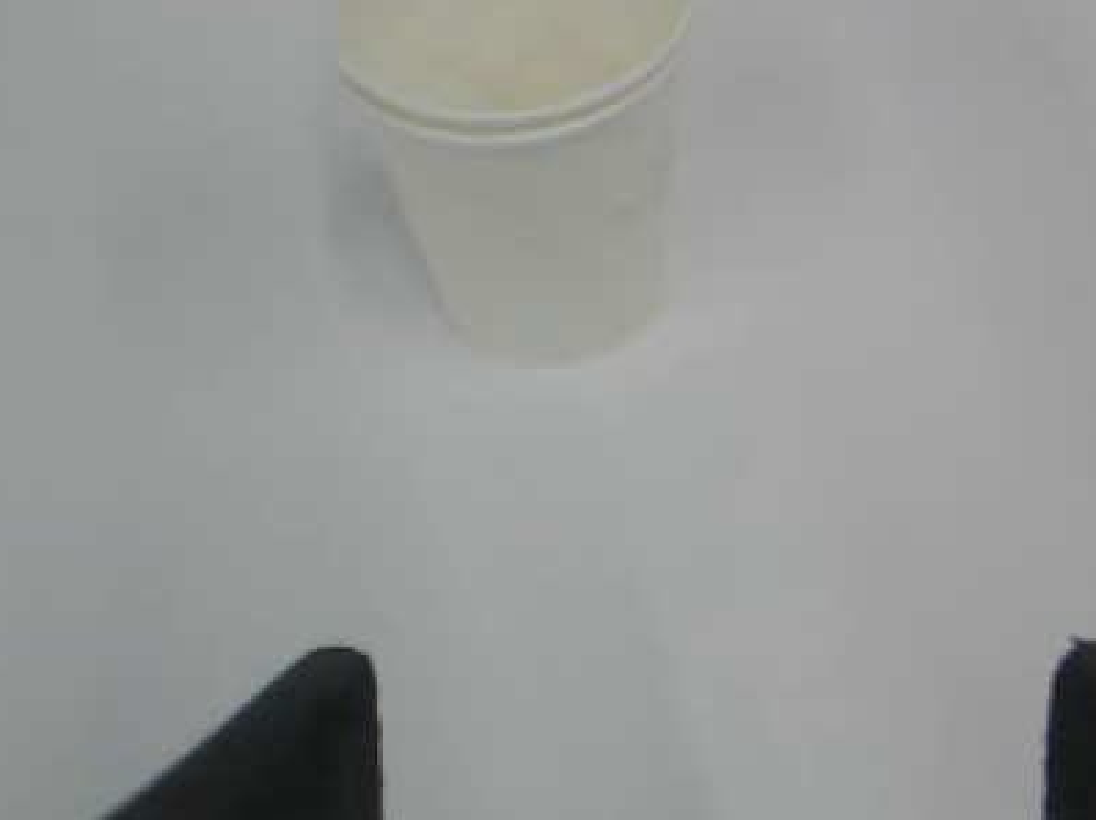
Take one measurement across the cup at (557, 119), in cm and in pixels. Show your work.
True size ~ 6.0 cm
Endpoints: (363, 99), (670, 132)
Size in pixels = sqrt((670 - 363)**2 + (132 - 99)**2) = 309 px
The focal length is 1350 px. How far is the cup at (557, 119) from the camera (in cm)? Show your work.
Distance = focal length * true size / size in pixels = 1350 * 6.0 / 309 = 26.2 cm
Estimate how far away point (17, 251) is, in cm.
33.9
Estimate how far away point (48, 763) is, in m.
0.261
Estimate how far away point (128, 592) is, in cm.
28.4
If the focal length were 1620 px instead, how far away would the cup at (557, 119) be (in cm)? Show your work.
Distance = focal length * true size / size in pixels = 1620 * 6.0 / 309 = 31.5 cm
